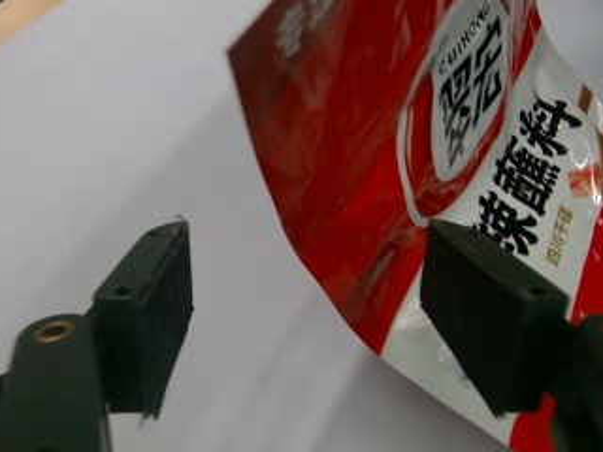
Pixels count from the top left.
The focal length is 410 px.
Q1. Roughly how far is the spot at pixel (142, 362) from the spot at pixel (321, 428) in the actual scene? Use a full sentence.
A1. The estimated distance from the spot at pixel (321, 428) to the spot at pixel (142, 362) is 125 mm.

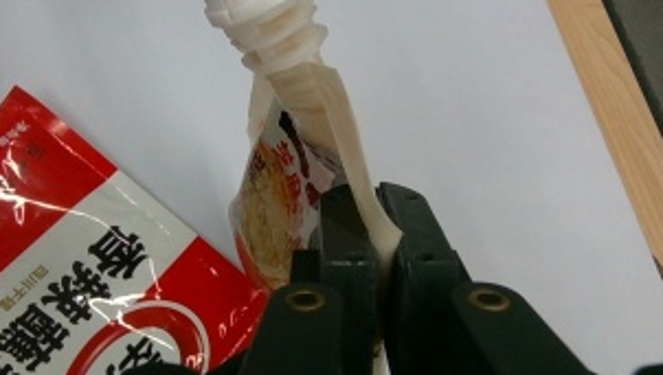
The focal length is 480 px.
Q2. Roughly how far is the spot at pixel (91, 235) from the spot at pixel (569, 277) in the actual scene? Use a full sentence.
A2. The estimated distance from the spot at pixel (569, 277) to the spot at pixel (91, 235) is 315 mm.

